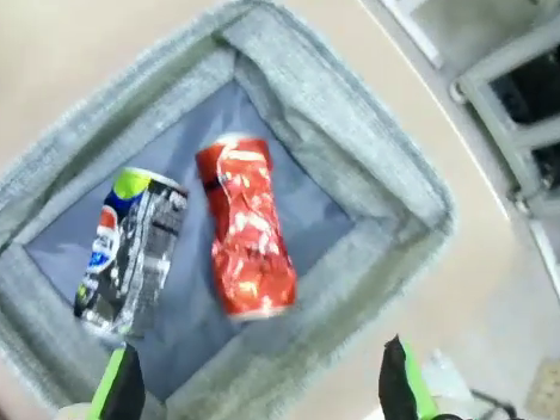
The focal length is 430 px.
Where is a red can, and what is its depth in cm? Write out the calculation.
Pixel: (246, 242)
Edges: (224, 137), (263, 315)
Apparent size = √((263 − 224)² + (315 − 137)²) = 182 px
Real size ≈ 12.2 cm
Depth = focal length × real size ÷ apparent size = 430 × 12.2 ÷ 182 = 28.8 cm
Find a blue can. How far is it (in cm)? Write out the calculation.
Pixel: (130, 253)
Edges: (105, 340), (155, 173)
Apparent size = √((155 − 105)² + (340 − 173)²) = 174 px
Real size ≈ 11.3 cm
Depth = focal length × real size ÷ apparent size = 430 × 11.3 ÷ 174 = 27.9 cm
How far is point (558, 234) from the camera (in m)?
1.452
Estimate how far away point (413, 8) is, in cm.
127.7
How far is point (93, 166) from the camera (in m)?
0.300
